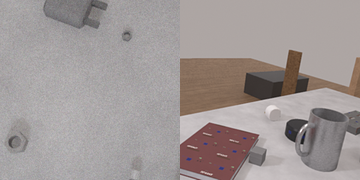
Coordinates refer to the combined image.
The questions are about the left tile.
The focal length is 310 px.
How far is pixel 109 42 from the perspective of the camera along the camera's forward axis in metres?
0.332

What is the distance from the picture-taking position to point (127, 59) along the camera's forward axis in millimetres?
325

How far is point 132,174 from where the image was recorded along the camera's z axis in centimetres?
28.1

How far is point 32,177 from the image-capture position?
29.6 cm

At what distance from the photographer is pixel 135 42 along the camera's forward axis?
1.083 ft

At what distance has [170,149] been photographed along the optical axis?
0.968 feet

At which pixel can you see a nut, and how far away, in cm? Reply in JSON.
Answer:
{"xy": [10, 139], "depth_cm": 30.2}

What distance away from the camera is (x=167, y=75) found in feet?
1.041

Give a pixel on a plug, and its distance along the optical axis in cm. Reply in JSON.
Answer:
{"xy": [71, 5], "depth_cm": 32.3}
